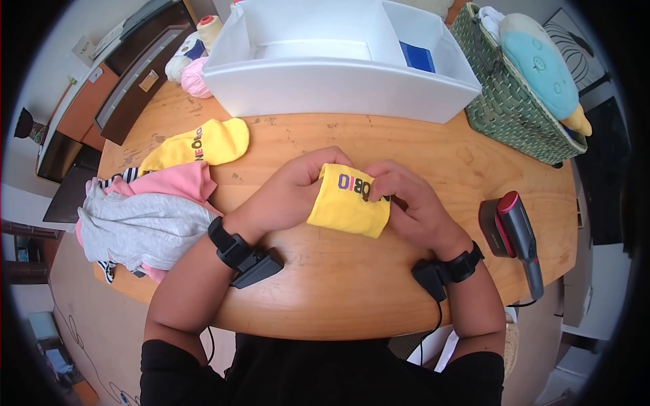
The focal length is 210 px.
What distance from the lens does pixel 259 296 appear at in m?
0.272

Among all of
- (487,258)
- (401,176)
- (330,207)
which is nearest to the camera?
(401,176)

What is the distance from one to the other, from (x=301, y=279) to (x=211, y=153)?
0.231 m

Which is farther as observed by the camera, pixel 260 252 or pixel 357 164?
pixel 357 164

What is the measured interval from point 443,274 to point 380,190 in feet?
0.523

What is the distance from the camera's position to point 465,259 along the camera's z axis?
21.8 cm

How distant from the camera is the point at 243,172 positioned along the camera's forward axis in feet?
0.957

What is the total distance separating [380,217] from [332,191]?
64 mm

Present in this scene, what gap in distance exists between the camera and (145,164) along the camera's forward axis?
0.243m

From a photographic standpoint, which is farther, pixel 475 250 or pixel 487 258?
pixel 487 258

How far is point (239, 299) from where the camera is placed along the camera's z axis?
10.65 inches

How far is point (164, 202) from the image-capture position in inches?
8.29

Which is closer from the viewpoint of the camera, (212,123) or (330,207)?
(330,207)

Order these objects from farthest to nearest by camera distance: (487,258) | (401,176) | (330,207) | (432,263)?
(487,258) > (432,263) > (330,207) > (401,176)

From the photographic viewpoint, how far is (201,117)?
0.994ft

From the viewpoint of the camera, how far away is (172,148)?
27.2cm

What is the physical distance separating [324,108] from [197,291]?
30.9 cm

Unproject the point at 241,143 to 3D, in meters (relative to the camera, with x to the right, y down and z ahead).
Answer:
(-0.116, -0.090, 0.285)

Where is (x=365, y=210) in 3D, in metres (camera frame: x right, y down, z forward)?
(0.049, 0.007, 0.223)

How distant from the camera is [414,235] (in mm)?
227

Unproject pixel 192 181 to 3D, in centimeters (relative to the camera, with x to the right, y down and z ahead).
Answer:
(-17.3, -3.1, 24.4)

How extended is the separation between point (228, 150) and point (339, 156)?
0.168 meters

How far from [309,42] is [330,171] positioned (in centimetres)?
30.7
